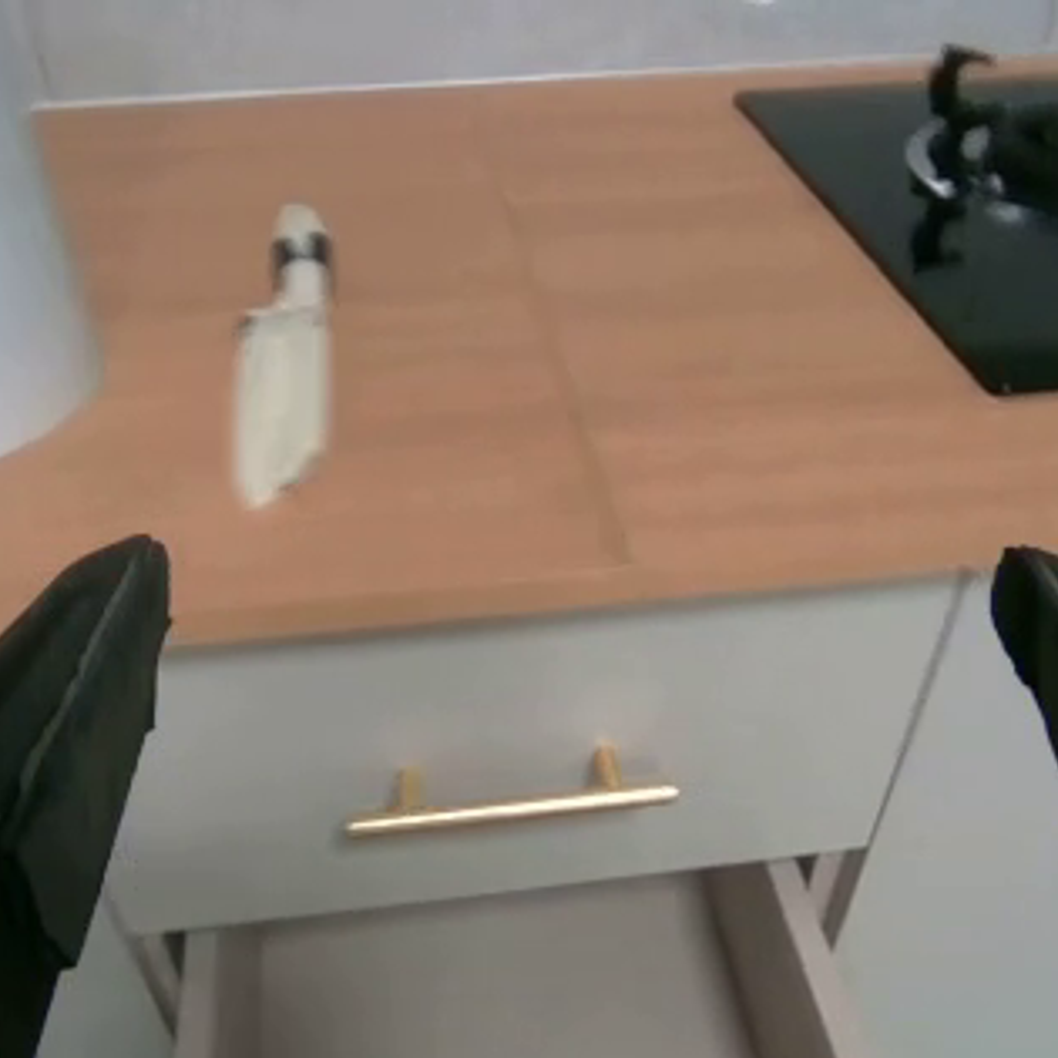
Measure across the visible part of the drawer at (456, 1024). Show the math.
Actual size ~ 29.7 cm
Opposite edges: (179, 1024), (854, 1024)
Size in pixels = 854 - 179 = 675 px
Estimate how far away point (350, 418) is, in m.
0.425
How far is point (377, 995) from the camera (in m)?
0.600
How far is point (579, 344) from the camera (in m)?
0.463
